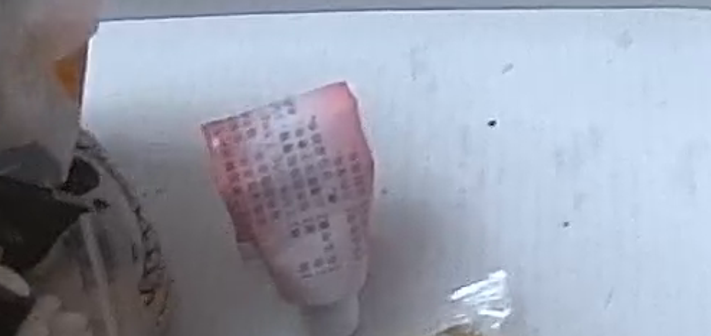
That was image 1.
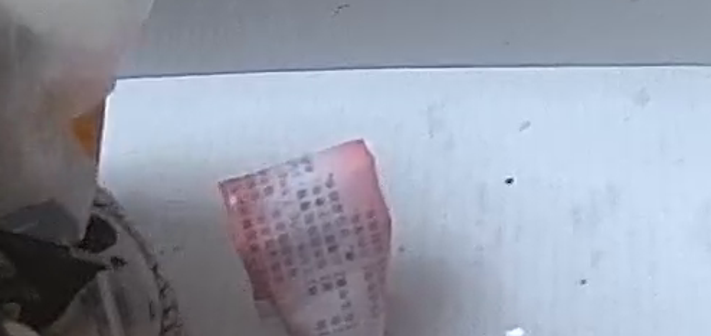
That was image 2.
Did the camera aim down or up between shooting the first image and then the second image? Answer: up
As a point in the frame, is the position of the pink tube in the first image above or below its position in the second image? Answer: above
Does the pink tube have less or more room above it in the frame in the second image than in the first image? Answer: more
